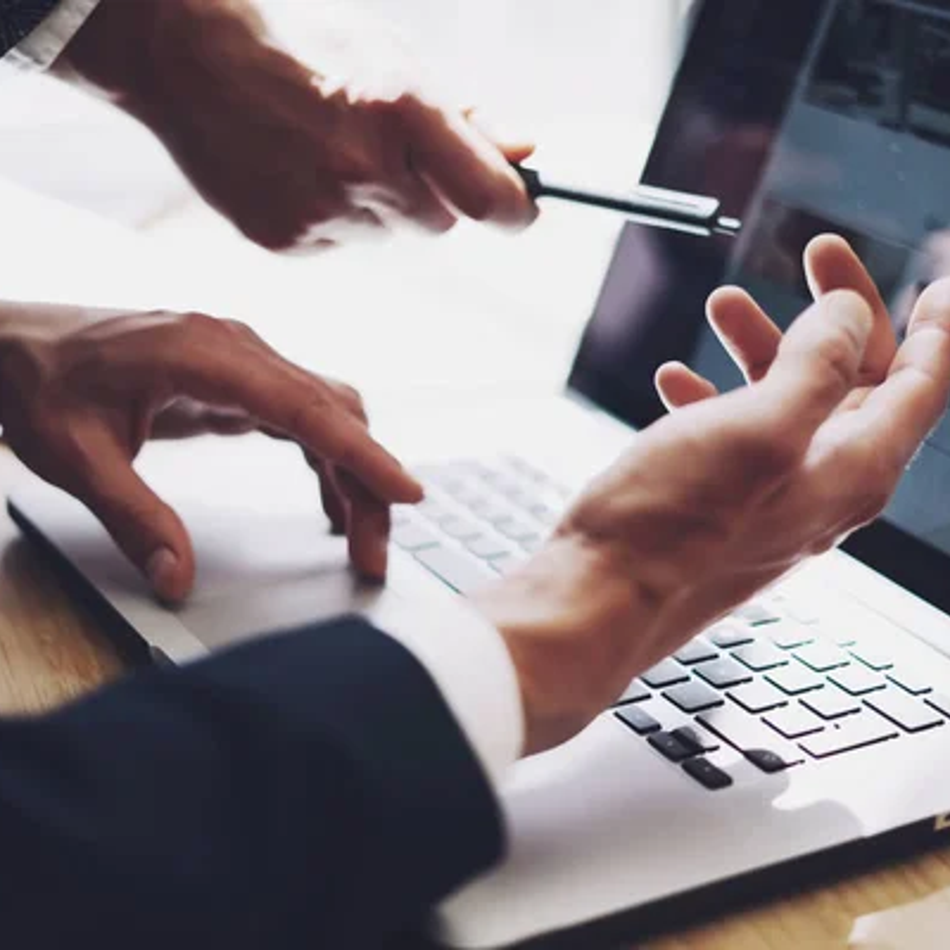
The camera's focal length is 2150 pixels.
distance from camera to the laptop key @ (751,739)? Reply in plain English. I'd estimate 69.2 cm.
Distance from the laptop key @ (751,739) to the black pen @ (640,205)? Reply in plain English. The distance is about 23.8 cm.
